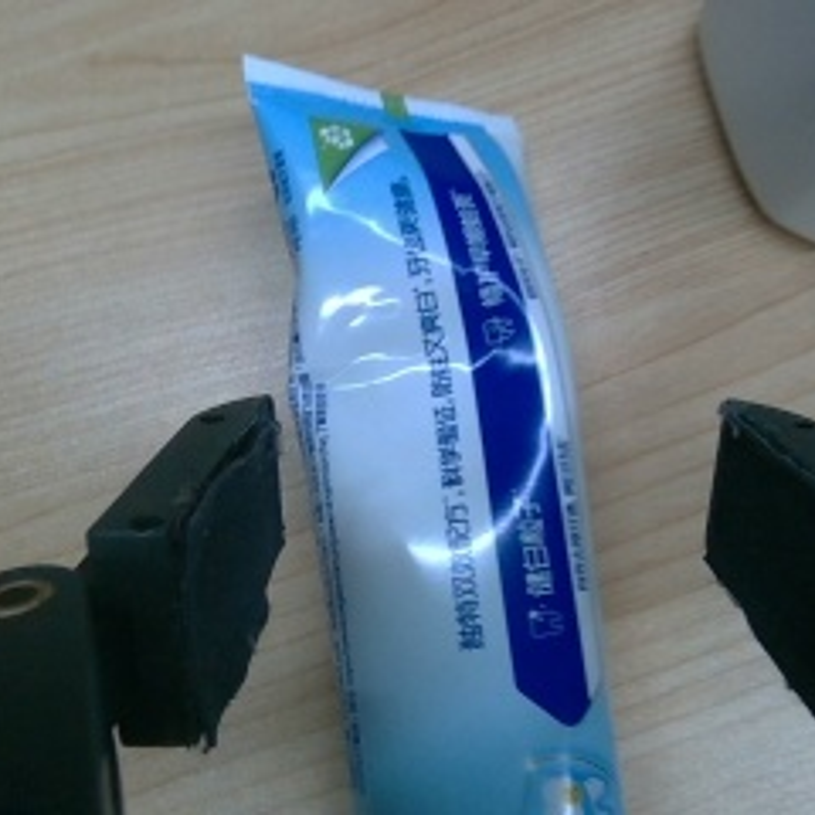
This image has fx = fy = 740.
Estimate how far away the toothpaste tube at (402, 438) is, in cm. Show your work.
Real size ~ 4.3 cm
Edges: (306, 452), (571, 415)
Size in the image = sqrt((571 - 306)**2 + (452 - 415)**2) = 268 px
Depth = focal length * real size / size in the image = 740 * 4.3 / 268 = 11.9 cm
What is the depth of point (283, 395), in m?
0.148
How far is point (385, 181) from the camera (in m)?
0.127
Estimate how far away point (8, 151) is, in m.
0.163
